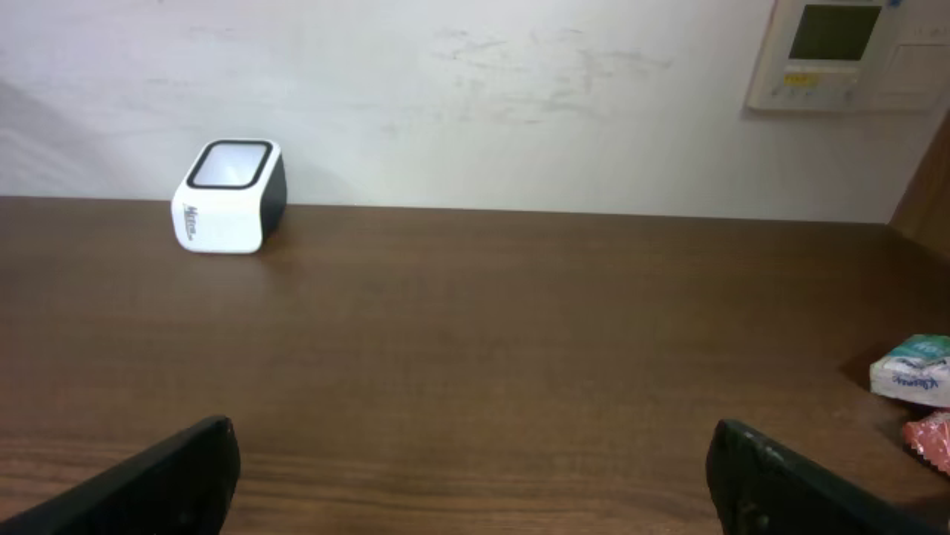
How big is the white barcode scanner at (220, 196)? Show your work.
Physical size ≈ 11.5 cm
Edges: (174, 196), (285, 196)
Apparent size = 285 - 174 = 111 px
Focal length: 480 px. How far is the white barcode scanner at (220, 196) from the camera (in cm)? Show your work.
Depth = focal length * physical size / apparent size = 480 * 11.5 / 111 = 49.7 cm
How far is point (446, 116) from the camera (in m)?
0.579
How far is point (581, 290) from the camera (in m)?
0.469
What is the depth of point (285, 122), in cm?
58.2
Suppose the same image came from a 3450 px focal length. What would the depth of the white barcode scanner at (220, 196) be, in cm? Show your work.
Depth = focal length * physical size / apparent size = 3450 * 11.5 / 111 = 357.4 cm
